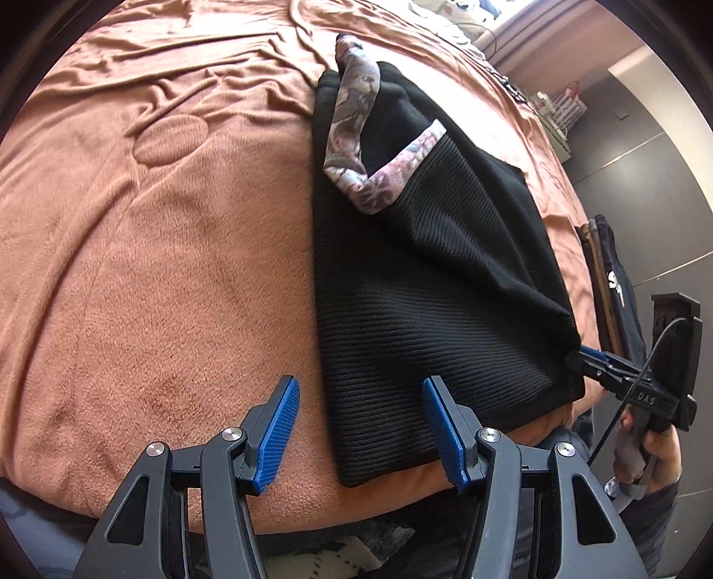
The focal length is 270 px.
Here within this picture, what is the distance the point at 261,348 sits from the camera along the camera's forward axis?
118 millimetres

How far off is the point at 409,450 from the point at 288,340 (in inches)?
3.10

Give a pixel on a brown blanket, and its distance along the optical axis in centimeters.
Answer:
[156, 267], 10.3 centimeters

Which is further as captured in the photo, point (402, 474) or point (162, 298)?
point (402, 474)

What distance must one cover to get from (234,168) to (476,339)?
176 mm

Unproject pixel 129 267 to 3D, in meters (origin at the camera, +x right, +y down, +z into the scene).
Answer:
(-0.109, -0.020, 0.096)

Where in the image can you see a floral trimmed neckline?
[357, 116]

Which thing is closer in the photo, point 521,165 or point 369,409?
point 369,409

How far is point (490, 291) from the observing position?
170mm

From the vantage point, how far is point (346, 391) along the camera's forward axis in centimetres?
12.0

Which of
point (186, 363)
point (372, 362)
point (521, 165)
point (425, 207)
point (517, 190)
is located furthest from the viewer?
point (521, 165)

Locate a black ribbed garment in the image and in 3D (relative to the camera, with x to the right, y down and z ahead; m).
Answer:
(424, 289), at (0.037, -0.011, 0.150)

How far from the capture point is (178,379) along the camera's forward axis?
9.7cm

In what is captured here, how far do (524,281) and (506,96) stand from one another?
59.2cm

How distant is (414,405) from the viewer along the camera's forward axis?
127mm

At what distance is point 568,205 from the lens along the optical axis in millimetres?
454

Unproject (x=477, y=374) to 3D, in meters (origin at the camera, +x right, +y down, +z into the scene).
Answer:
(0.068, 0.037, 0.143)

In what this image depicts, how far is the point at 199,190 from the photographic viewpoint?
0.120 meters

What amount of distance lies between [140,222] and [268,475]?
0.131 m

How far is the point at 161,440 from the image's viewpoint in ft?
0.278
